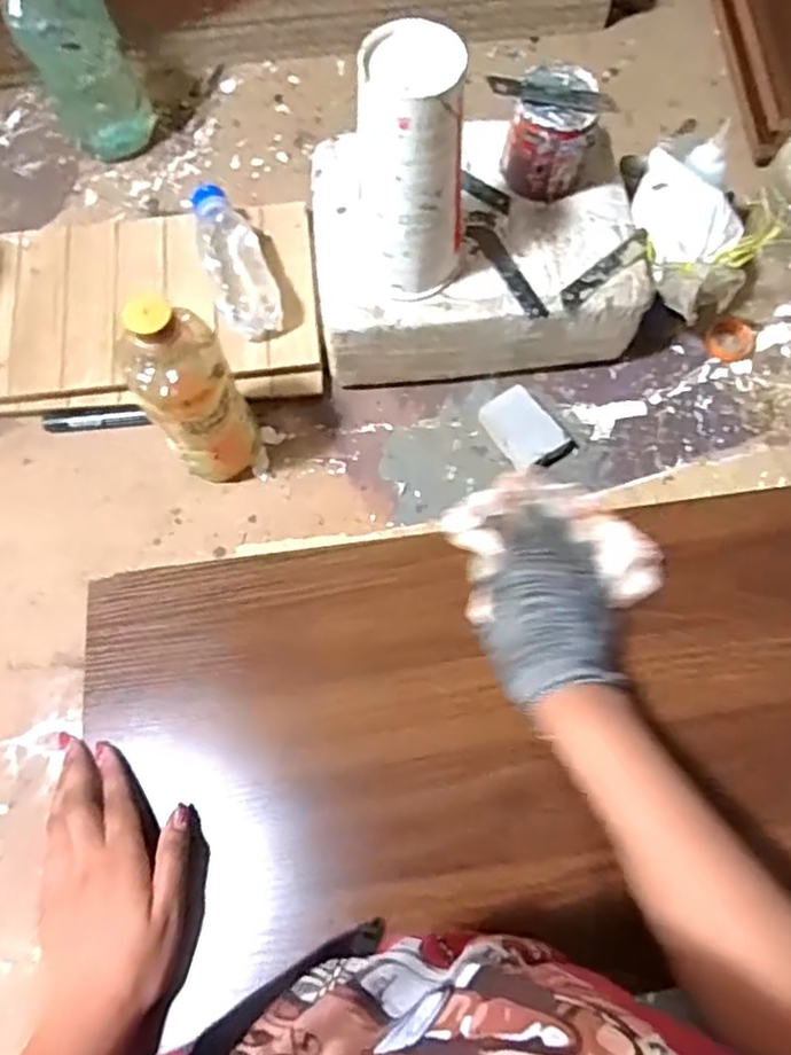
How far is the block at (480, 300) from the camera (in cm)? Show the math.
Opposite edges: (314, 262), (649, 264)
True size ≈ 29.0 cm
Apparent size = √((649 − 314)² + (264 − 262)²) = 335 px
Focal length ≈ 740 px
Depth = focal length × true size / apparent size = 740 × 29.0 / 335 = 64.1 cm
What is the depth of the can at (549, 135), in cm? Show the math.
Opposite edges: (568, 66), (534, 201)
True size ≈ 10.9 cm
Apparent size = √((568 − 534)² + (201 − 66)²) = 139 px
Depth = focal length × true size / apparent size = 740 × 10.9 / 139 = 58.0 cm
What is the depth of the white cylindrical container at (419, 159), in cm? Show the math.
Opposite edges: (414, 17), (403, 300)
True size ≈ 19.2 cm
Apparent size = √((414 − 403)² + (300 − 17)²) = 283 px
Depth = focal length × true size / apparent size = 740 × 19.2 / 283 = 50.2 cm
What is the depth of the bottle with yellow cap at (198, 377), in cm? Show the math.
Opposite edges: (141, 295), (228, 482)
True size ≈ 15.2 cm
Apparent size = √((228 − 141)² + (482 − 295)²) = 206 px
Depth = focal length × true size / apparent size = 740 × 15.2 / 206 = 54.6 cm
